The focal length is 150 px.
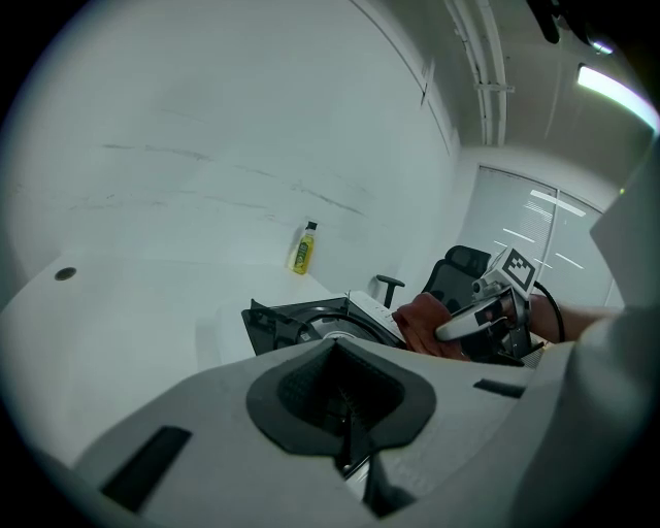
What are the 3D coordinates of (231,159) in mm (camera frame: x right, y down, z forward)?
(-293, -306, 362)

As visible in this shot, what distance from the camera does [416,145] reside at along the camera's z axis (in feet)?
2.901

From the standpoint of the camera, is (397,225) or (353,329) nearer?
(353,329)

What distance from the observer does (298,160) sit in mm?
491

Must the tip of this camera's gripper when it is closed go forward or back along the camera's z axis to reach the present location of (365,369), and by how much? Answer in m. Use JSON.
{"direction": "back", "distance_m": 0.040}

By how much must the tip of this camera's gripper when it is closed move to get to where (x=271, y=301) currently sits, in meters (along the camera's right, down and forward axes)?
(-0.166, 0.049, 0.283)

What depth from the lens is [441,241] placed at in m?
1.911

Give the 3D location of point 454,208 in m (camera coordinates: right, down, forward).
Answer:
(1.670, -0.743, 1.736)

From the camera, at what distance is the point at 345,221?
2.464 ft

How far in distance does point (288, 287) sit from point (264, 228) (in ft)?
0.738

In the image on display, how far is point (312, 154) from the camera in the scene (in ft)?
1.677

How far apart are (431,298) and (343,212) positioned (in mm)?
592

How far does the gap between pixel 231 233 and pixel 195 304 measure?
26.4 centimetres

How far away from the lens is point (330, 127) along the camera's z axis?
19.65 inches

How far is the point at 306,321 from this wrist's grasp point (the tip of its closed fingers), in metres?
0.120

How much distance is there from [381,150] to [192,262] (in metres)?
0.978

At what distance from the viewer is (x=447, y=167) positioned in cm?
137.8

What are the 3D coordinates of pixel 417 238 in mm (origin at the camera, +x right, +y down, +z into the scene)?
(861, -248, 1442)

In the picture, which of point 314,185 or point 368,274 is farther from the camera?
point 368,274

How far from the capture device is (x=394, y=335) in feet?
0.819

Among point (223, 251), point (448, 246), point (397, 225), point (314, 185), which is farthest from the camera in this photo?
point (448, 246)

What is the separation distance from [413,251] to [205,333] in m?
1.670

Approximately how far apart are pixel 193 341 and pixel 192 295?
0.139m

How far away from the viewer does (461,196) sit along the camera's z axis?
1.648 meters

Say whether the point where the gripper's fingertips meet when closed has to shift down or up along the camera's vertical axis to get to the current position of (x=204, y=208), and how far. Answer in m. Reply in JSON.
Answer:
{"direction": "up", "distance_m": 0.214}

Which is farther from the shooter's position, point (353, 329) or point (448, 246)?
point (448, 246)

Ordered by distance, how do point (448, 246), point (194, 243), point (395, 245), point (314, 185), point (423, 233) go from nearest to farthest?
1. point (194, 243)
2. point (314, 185)
3. point (395, 245)
4. point (423, 233)
5. point (448, 246)
